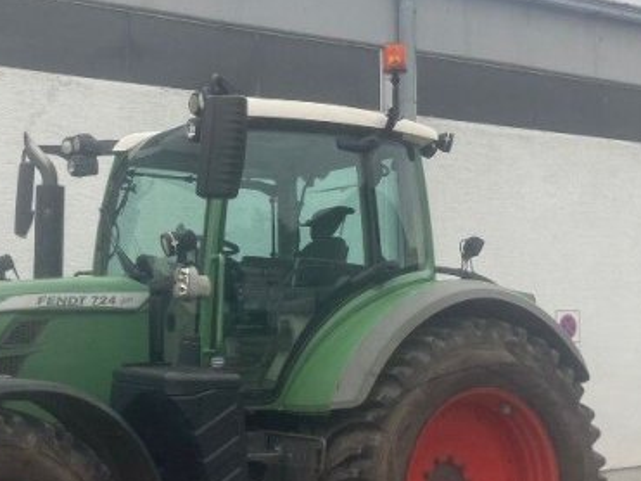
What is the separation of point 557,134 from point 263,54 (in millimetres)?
3476

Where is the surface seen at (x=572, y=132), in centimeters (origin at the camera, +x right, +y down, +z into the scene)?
(261, -112, 1285)

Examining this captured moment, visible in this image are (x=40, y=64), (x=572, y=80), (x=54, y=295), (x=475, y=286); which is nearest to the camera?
(x=54, y=295)

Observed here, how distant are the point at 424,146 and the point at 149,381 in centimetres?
227

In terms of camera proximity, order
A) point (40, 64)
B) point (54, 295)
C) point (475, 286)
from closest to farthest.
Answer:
point (54, 295) < point (475, 286) < point (40, 64)

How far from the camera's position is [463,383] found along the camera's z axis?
552 cm

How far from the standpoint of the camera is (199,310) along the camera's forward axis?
199 inches

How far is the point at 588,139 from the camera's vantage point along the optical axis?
42.2 feet

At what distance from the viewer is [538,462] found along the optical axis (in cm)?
590

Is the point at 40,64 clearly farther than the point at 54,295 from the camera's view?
Yes

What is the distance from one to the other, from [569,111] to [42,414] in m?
9.33

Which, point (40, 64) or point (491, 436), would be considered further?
point (40, 64)

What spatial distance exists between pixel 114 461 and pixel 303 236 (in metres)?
1.56

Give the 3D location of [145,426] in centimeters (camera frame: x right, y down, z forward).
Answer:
(-71, 76, 483)

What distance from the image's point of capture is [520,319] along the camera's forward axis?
6.05m

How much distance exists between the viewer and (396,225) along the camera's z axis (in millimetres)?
6016

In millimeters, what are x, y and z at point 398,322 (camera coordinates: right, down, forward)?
(340, 364, 5356)

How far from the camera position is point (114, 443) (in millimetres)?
4588

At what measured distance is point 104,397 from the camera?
4995mm

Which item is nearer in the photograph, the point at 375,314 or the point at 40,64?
the point at 375,314

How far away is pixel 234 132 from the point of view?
470cm

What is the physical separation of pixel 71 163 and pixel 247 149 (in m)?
1.24

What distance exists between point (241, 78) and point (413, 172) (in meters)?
4.86
